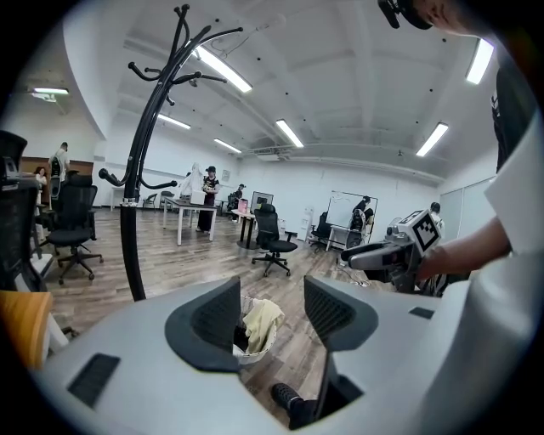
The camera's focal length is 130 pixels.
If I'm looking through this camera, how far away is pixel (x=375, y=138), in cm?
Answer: 282.9 cm from the camera.
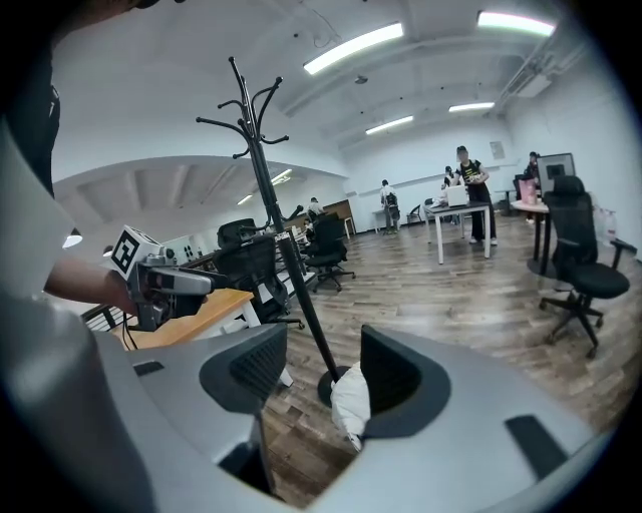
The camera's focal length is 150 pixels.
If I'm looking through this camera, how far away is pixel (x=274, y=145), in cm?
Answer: 223.6 cm from the camera.
